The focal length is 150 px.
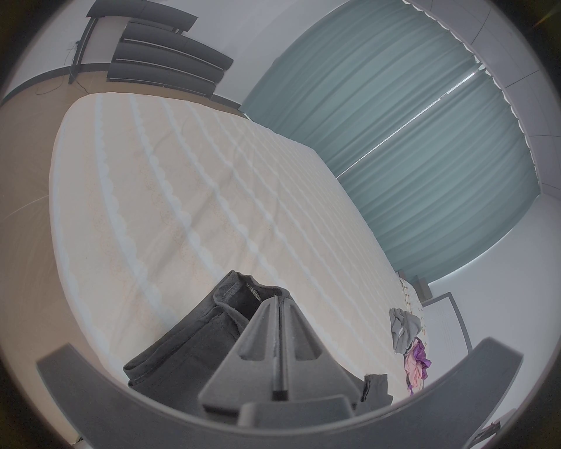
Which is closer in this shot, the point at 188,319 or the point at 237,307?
the point at 188,319

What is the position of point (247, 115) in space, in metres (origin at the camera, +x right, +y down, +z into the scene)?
(-0.466, -1.571, 1.854)

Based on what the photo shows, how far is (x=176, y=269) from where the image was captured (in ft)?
0.485

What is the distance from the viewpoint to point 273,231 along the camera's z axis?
0.983ft

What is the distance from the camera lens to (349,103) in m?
1.231

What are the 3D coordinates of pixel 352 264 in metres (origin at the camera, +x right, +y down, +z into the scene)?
(0.263, 0.143, 0.506)

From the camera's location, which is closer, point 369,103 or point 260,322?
point 260,322

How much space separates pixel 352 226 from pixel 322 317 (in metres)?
0.621

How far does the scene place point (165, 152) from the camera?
0.204 meters

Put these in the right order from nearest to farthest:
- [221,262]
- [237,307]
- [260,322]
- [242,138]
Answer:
[260,322] < [237,307] < [221,262] < [242,138]

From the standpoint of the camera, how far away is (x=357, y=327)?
1.083 ft

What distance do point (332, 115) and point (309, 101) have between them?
331mm

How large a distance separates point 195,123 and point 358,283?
674 millimetres

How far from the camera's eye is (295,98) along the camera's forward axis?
4.808 feet

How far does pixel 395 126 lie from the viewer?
109.0 cm

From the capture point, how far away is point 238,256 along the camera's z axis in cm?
21.7

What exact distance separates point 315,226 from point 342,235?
0.202 meters

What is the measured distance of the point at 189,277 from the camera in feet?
0.506

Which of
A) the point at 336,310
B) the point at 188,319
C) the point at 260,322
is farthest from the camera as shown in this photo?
the point at 336,310

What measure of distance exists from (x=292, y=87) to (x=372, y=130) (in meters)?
1.074

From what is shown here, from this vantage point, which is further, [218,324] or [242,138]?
[242,138]

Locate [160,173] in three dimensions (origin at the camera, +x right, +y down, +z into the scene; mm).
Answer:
(-178, -76, 183)

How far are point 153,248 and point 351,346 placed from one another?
422 mm
